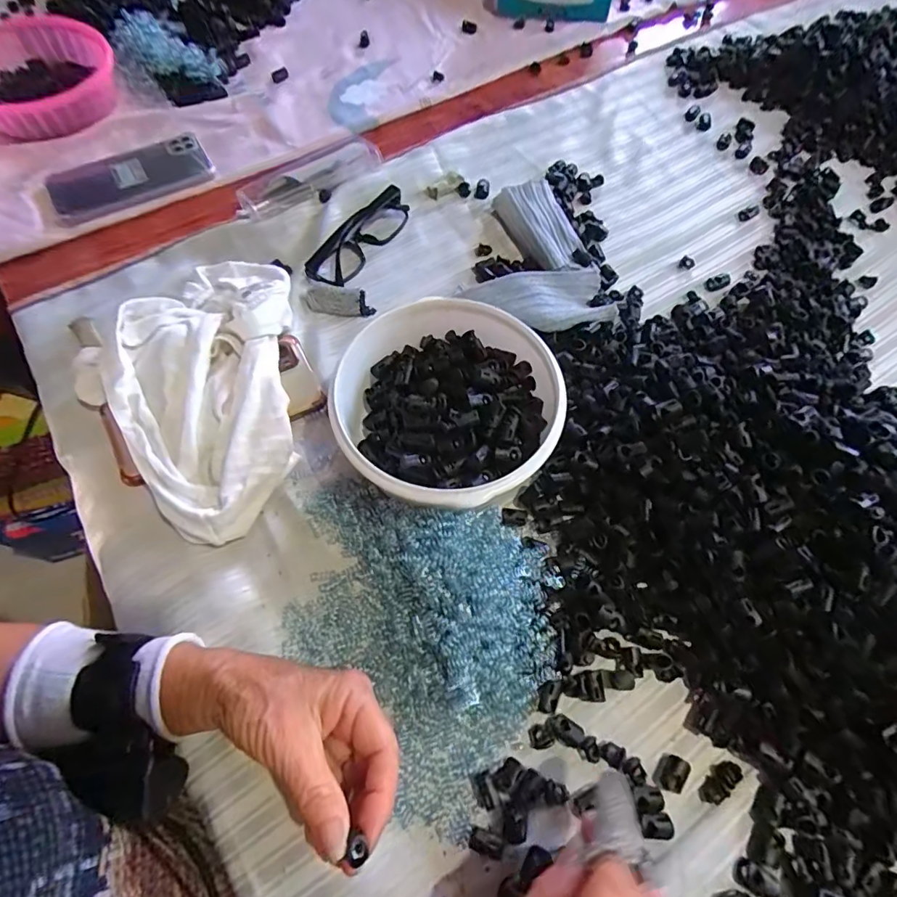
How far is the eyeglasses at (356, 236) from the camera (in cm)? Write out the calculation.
Endpoints: (401, 190), (310, 280)
Physical size ≈ 13.1 cm
Size in the image = sqrt((401 - 310)^2 + (280 - 190)^2) = 128 px
Focal length ≈ 500 px
Distance = focal length * physical size / size in the image = 500 * 13.1 / 128 = 51.2 cm
